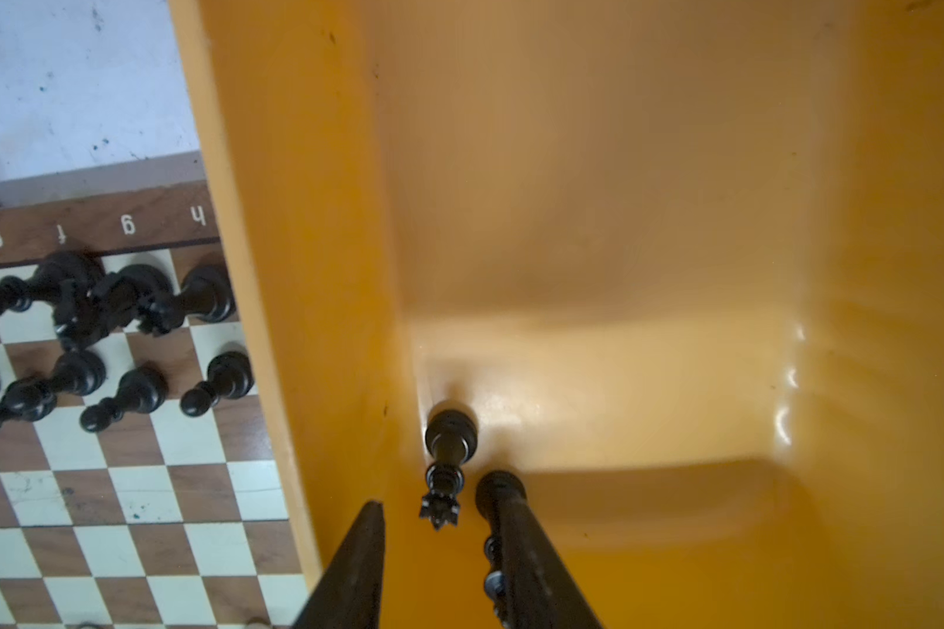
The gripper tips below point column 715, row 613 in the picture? No.
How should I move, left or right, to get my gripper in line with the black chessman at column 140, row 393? Left.
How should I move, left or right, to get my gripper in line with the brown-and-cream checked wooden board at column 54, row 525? Left.
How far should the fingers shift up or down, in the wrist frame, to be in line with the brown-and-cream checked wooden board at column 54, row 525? 68 millimeters down.
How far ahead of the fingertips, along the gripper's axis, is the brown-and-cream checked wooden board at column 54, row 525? 48 millimeters.
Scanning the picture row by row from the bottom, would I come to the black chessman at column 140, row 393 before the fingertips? No.
